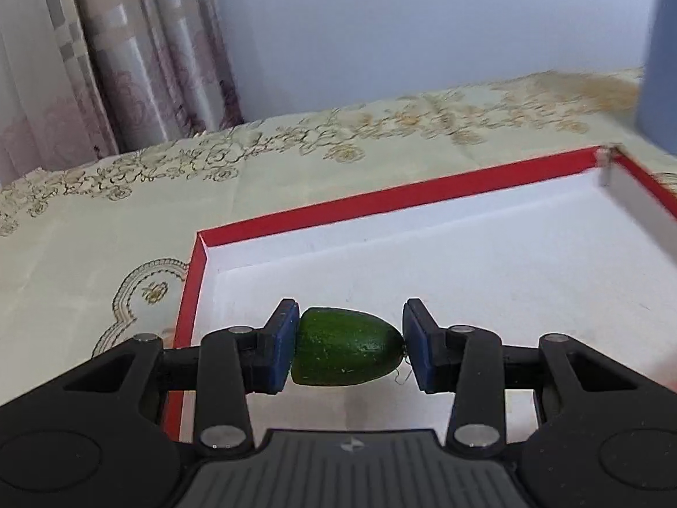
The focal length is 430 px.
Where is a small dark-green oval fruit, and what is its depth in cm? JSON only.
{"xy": [346, 348], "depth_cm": 13.3}
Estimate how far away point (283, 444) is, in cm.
6.1
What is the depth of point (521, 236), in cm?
27.8
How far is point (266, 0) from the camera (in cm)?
104.9
